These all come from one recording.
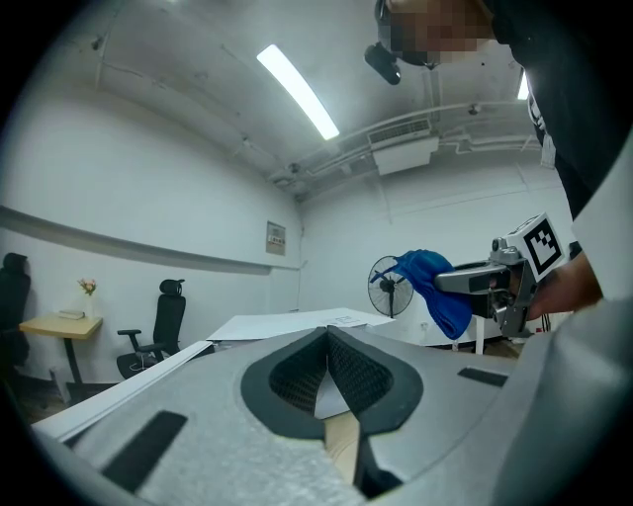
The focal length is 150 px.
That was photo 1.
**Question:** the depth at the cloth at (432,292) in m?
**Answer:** 0.17

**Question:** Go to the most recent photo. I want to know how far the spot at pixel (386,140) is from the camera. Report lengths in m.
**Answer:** 1.69

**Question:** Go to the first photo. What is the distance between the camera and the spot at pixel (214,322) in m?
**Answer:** 1.51

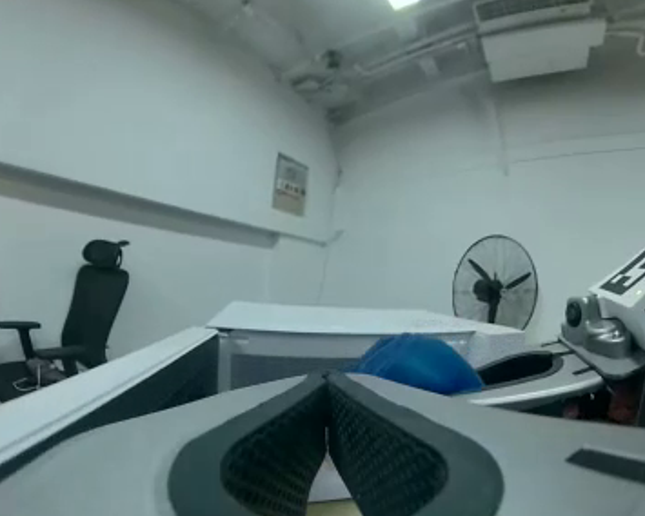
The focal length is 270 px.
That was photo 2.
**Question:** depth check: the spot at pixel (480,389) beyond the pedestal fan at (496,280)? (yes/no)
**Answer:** No.

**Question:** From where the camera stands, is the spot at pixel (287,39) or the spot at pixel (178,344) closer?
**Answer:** spot at pixel (178,344)

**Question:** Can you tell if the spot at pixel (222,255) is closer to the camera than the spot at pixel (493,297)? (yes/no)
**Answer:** No.

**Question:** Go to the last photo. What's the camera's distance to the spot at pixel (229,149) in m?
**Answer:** 2.04

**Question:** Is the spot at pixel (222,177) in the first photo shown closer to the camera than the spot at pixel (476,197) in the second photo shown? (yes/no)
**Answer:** Yes.

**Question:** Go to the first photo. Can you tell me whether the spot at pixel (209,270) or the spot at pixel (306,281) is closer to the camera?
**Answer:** spot at pixel (209,270)

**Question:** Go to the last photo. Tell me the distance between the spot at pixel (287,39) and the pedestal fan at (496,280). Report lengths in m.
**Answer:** 2.59

